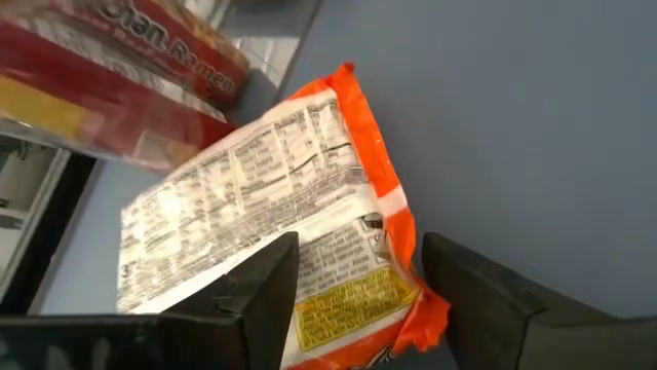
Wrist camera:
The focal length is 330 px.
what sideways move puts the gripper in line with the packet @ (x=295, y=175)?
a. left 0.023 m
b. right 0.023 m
a
